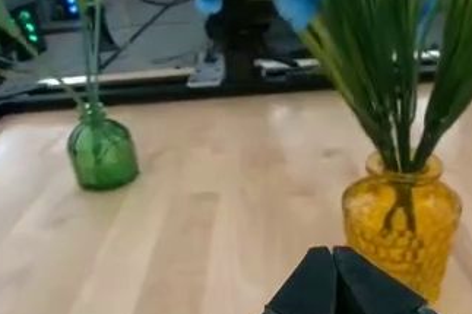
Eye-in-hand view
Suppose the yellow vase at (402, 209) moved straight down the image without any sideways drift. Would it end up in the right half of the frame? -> Yes.
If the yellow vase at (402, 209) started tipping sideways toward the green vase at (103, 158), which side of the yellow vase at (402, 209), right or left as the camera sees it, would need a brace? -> Left.
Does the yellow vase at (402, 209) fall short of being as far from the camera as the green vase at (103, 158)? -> Yes.
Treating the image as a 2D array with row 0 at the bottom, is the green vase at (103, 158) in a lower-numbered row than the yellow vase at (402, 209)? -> No.
